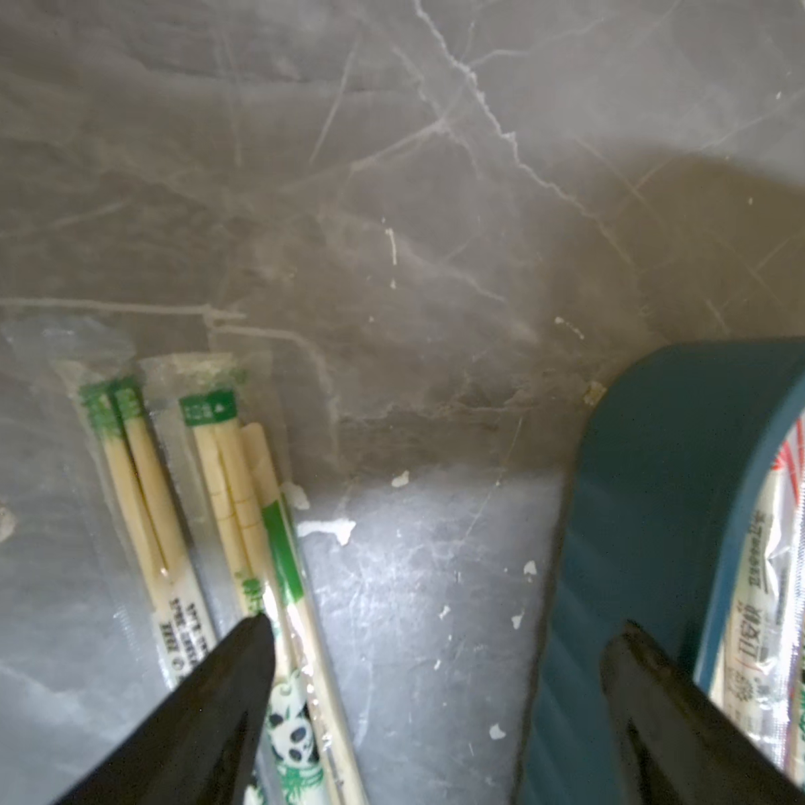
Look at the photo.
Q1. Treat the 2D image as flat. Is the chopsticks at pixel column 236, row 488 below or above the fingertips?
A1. above

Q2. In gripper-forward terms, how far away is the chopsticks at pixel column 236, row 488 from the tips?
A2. approximately 1.1 in

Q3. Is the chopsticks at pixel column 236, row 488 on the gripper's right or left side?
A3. left

